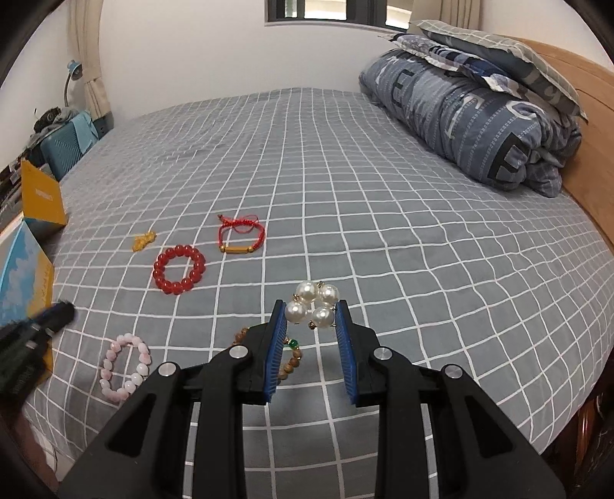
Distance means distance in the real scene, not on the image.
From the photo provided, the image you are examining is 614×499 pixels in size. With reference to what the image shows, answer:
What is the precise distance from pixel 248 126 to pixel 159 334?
0.727 meters

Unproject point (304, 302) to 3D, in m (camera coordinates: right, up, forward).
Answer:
(-0.004, -0.026, 0.117)

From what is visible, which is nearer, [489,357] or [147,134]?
[489,357]

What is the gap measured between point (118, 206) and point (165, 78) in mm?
947

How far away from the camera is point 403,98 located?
0.626 meters

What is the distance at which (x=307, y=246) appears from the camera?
0.942ft

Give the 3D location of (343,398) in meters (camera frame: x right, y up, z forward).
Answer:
(0.024, -0.119, 0.163)

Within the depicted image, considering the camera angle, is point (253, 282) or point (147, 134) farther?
point (147, 134)

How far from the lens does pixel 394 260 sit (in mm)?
272

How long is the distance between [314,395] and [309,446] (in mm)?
45

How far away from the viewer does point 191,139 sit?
25.86 inches

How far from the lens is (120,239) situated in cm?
29.4

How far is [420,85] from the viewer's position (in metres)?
0.536

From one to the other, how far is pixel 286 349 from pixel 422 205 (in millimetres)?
302

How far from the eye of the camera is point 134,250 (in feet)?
0.898

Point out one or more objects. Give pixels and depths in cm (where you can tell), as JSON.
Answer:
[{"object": "wooden bead bracelet", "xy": [292, 359]}, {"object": "folded blue quilt", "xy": [468, 115], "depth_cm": 39.0}, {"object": "grey checked bedsheet", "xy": [384, 230], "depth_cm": 30.8}, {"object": "wooden headboard", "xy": [587, 96]}, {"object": "red bead bracelet", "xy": [179, 269]}, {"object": "red cord bracelet", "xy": [240, 236]}]

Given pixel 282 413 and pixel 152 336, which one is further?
pixel 152 336

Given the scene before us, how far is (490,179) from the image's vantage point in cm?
42.1
